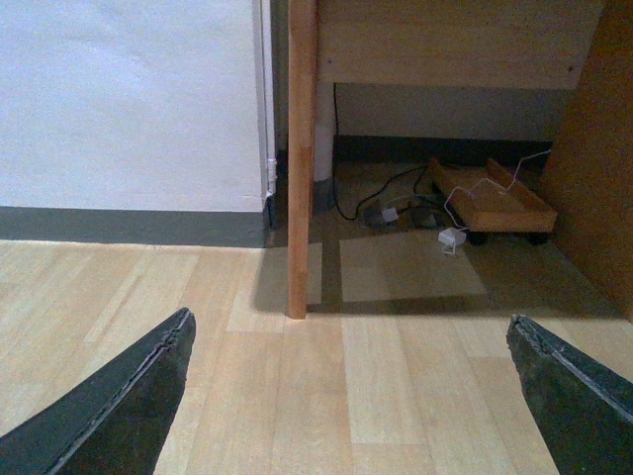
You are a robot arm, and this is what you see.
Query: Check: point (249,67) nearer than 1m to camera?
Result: yep
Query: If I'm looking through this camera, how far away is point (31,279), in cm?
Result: approximately 95.9cm
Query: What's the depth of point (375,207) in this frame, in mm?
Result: approximately 1270mm
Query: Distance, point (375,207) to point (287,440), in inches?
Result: approximately 32.1in
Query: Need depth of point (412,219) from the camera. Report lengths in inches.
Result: approximately 48.6in
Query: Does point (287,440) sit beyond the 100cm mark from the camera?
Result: nope
